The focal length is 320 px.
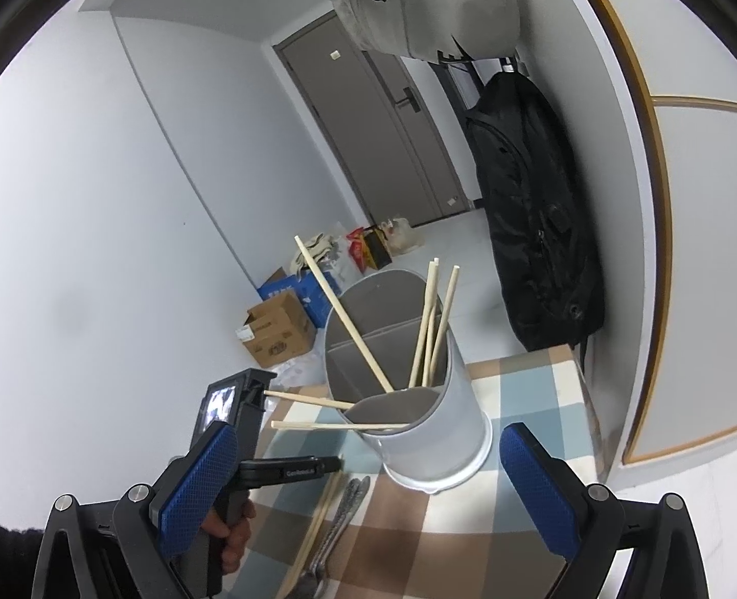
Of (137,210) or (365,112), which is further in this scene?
(365,112)

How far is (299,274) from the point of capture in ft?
5.095

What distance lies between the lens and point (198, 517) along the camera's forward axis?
0.215 ft

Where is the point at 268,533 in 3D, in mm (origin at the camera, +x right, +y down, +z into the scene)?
(-116, 260, 270)

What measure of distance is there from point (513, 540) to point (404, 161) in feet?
8.267

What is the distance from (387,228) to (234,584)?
6.852 ft

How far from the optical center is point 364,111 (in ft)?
7.156

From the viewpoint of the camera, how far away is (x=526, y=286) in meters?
0.429

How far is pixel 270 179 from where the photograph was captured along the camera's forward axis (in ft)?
5.849

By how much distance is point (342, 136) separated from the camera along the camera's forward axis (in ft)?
7.720

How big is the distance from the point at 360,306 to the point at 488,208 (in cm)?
25.7

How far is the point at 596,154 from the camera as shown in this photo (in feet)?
0.848

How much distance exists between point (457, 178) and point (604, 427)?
2.199 m

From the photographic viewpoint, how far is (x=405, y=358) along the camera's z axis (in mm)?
253

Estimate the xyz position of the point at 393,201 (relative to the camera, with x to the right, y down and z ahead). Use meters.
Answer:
(0.206, -0.826, 2.560)

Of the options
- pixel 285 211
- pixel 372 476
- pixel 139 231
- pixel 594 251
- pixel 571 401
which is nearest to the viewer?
pixel 571 401

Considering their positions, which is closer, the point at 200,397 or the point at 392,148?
the point at 200,397

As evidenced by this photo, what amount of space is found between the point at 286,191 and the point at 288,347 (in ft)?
3.695

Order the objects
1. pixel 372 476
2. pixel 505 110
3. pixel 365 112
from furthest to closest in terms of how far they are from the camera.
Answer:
pixel 365 112 → pixel 505 110 → pixel 372 476

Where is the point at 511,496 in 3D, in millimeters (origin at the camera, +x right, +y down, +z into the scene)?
(123, 164, 209)

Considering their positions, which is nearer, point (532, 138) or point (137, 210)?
point (532, 138)

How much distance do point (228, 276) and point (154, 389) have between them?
626 millimetres

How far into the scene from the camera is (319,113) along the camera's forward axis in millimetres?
2279
